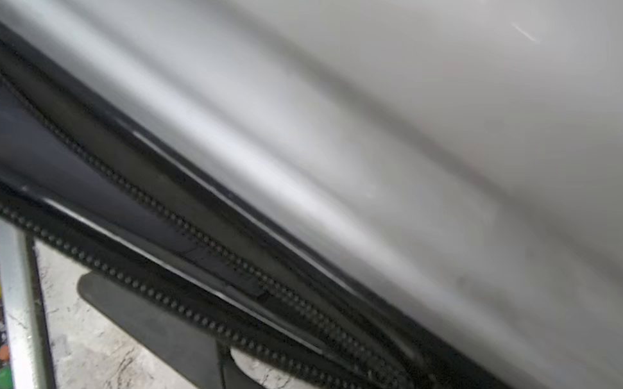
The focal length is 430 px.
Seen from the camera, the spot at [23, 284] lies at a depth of 22 centimetres.
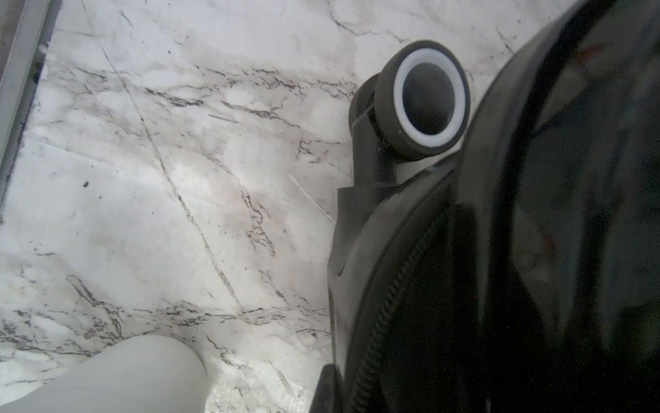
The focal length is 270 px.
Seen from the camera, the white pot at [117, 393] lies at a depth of 10 centimetres.
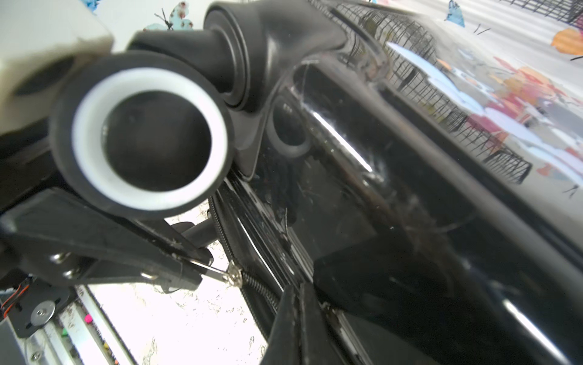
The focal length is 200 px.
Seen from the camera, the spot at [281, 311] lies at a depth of 8 centimetres.
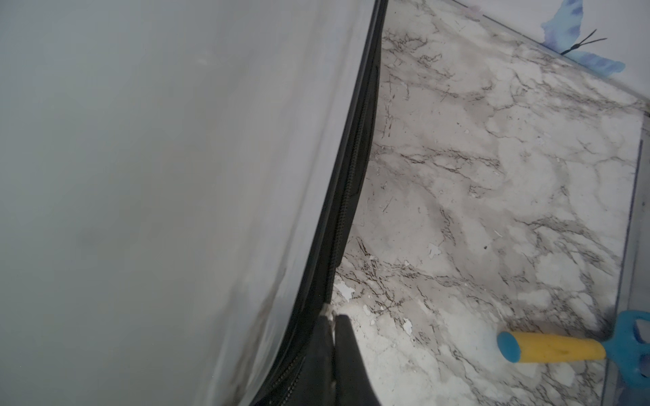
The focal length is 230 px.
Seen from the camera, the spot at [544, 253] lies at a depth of 26 centimetres.
